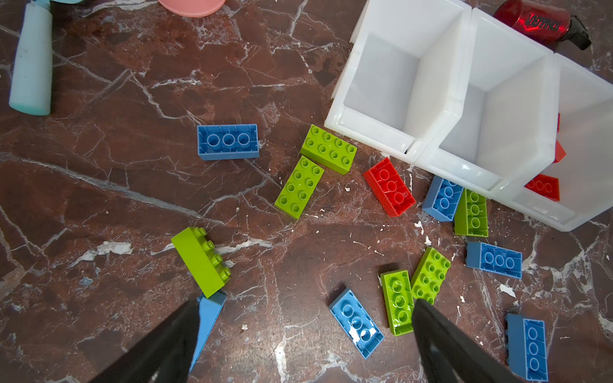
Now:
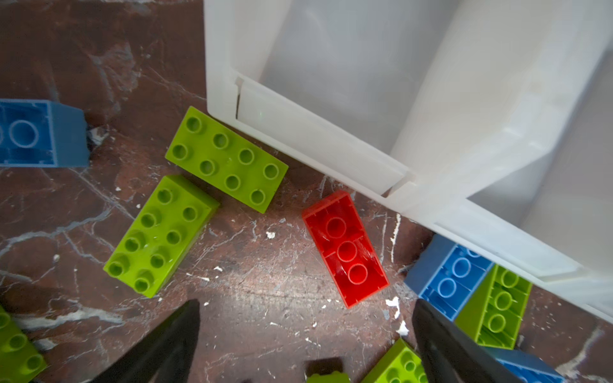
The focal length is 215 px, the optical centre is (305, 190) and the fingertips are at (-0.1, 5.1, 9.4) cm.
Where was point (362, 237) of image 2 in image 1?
[397, 178]
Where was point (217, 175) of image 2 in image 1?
[327, 152]
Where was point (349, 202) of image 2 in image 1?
[388, 161]
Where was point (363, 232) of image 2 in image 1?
[398, 176]
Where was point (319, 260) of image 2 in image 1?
[375, 202]
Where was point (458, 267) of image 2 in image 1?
[447, 192]
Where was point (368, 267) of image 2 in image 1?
[403, 194]
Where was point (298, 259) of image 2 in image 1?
[363, 202]
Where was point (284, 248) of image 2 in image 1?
[355, 196]
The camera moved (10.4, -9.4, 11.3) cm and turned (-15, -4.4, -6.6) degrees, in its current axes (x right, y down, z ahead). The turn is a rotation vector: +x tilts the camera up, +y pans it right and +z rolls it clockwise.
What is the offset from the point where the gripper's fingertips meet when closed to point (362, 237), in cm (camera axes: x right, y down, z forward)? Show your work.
Same point in image 1: (397, 178)
Lens distortion: small
Without the rotation = (397, 178) rotated by (15, 4.4, 6.6) degrees = (426, 131)
Disparity in y = 131 - 237 = -106 px
Pixels from centre = 131 - 190 = -59 px
Depth = (focal length * move down - pixels from centre * move ahead) / disparity = (215 * (-9.4) - (-59) * 11.3) / (-106) = (-2021 - (-666.7)) / (-106) = -1354.3 / (-106) = 12.8 cm
Right of the camera ~ 3.4 cm
Down from the camera ~ 2.6 cm
From the fingertips = (right, down, depth) - fingertips = (3.4, 2.6, 12.8) - (-0.1, 5.1, 9.4) = (3.5, -2.5, 3.4) cm
Would the fingertips close on that exact spot? no
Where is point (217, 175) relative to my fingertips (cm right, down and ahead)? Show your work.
Same point in image 1: (327, 152)
Lens distortion: small
Without the rotation = (327, 152) rotated by (15, 4.4, 6.6) degrees = (355, 93)
Disparity in x = 355 - 217 = 138 px
Pixels from centre = 355 - 305 = 50 px
Depth = (focal length * move right - pixels from centre * move ahead) / disparity = (215 * 10.4 - 50 * 11.3) / 138 = (2236 - 565) / 138 = 1671 / 138 = 12.1 cm
Right of the camera = (x - centre x) * depth / focal length = (217 - 305) * 12.1 / 215 = -5.0 cm
Down from the camera = (y - centre y) * depth / focal length = (175 - 190) * 12.1 / 215 = -0.8 cm
From the fingertips = (right, down, depth) - fingertips = (-5.0, -0.8, 12.1) - (-0.1, 5.1, 9.4) = (-4.9, -5.9, 2.7) cm
Would the fingertips close on that exact spot? no
